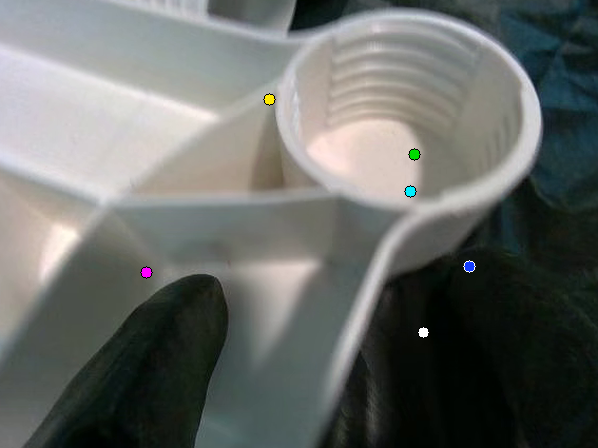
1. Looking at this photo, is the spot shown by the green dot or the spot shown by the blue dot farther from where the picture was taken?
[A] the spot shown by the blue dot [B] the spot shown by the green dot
B
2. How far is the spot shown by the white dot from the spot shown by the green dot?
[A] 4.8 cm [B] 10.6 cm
A
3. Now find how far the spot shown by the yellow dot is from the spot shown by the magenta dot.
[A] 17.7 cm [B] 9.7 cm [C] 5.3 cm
C
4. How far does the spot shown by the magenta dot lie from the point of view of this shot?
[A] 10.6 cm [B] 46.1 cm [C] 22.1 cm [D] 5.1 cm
A
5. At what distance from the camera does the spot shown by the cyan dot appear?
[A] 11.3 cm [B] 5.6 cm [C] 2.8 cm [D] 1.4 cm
A
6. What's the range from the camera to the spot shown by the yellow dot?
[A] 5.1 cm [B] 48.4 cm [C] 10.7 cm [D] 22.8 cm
C
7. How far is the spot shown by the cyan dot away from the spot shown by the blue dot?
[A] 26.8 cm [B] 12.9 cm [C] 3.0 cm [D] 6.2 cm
C
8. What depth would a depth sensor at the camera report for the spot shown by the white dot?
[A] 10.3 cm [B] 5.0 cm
A
